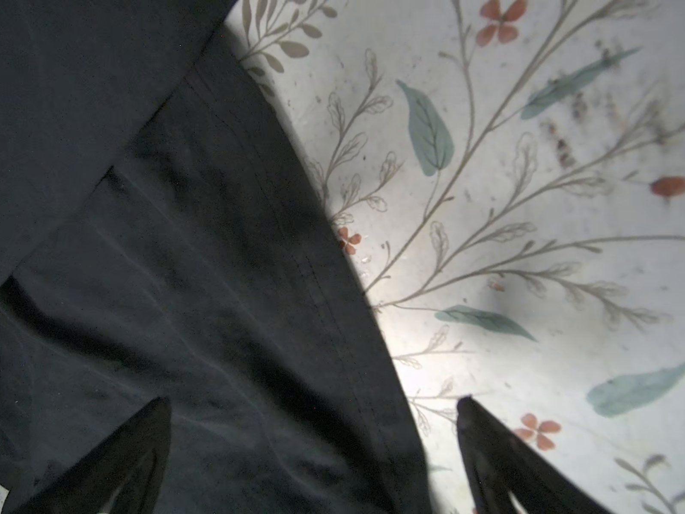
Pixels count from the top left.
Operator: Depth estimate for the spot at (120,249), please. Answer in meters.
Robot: 0.162 meters
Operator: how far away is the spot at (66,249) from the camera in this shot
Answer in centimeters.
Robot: 18.2 centimeters
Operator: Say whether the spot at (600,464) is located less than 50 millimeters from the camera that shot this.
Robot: Nope
